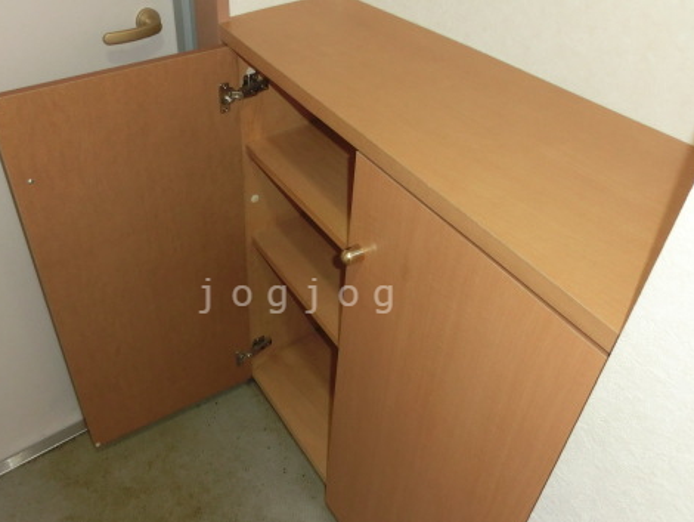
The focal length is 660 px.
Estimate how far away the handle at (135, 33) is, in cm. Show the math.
Edge pixels: (107, 45), (157, 11)
Actual size ≈ 11.1 cm
Size in pixels = √((157 - 107)² + (45 - 11)²) = 60 px
Distance = focal length × actual size / size in pixels = 660 × 11.1 / 60 = 122.1 cm
